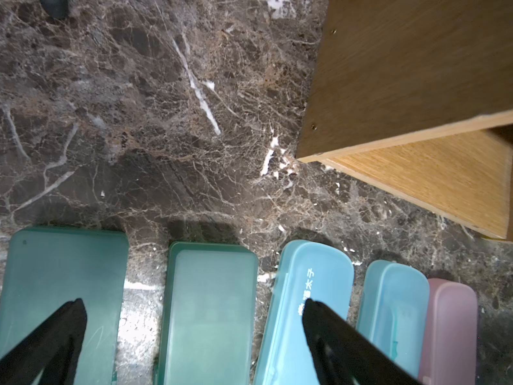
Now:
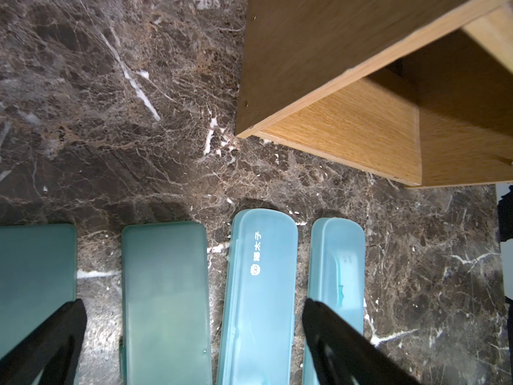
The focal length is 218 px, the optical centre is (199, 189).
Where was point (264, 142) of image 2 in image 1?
[325, 168]
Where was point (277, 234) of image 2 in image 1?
[331, 273]
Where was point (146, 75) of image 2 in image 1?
[212, 85]
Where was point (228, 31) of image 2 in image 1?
[301, 43]
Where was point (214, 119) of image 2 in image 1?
[276, 139]
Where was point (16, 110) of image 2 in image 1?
[85, 112]
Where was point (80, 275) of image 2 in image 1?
[125, 285]
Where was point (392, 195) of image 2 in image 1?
[464, 244]
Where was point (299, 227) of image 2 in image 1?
[354, 268]
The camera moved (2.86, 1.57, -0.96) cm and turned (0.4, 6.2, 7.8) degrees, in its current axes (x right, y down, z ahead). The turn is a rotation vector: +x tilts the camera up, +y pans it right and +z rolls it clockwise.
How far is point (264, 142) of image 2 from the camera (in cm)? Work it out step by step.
In image 1: (325, 168)
Lens distortion: small
With the camera's turn undone = (325, 168) rotated by (-0.4, -6.2, -7.8) degrees = (292, 156)
Shift in x = 292 - 264 = 28 px
Pixels from centre = 292 - 199 = 93 px
Depth = (focal length × move right - pixels from centre × move ahead) / shift = (218 × 2.86 - 93 × (-0.96)) / 28 = (623.48 - (-89.28)) / 28 = 712.76 / 28 = 25.5 cm
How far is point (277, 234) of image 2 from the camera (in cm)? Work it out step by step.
In image 1: (331, 273)
Lens distortion: small, but non-square pixels can throw off triangulation
Estimated depth ≈ 22.1 cm
